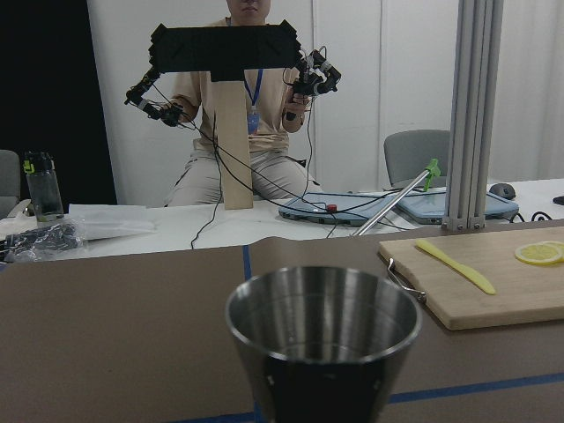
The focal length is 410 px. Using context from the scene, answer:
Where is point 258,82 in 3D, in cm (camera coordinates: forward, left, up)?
(168.2, 9.8, 54.0)

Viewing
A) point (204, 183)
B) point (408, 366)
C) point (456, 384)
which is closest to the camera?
point (456, 384)

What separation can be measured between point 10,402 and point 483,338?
0.462m

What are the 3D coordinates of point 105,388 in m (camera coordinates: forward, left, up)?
(0.382, 0.165, -0.163)

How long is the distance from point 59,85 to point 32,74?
141 millimetres

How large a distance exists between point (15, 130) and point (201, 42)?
1622 mm

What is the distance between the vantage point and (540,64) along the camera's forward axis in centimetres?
241.4

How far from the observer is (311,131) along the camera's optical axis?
2618 millimetres

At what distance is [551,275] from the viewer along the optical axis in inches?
20.54

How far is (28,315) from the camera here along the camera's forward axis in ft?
1.691

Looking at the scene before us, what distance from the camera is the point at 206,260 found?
66.2cm

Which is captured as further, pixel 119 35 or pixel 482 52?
pixel 119 35

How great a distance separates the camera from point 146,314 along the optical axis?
50.7cm

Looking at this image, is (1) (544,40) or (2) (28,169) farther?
(1) (544,40)

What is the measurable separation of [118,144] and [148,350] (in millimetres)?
2236

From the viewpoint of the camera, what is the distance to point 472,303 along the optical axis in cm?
46.5

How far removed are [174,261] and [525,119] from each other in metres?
2.620

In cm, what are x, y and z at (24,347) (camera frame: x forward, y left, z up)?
(44.8, 28.4, -14.7)

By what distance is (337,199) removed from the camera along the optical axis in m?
1.263

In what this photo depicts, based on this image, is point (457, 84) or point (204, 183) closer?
point (457, 84)

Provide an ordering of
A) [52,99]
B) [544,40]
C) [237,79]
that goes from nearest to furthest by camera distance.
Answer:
[237,79], [52,99], [544,40]

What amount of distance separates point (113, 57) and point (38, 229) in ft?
5.235

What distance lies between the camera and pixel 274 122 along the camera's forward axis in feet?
5.680
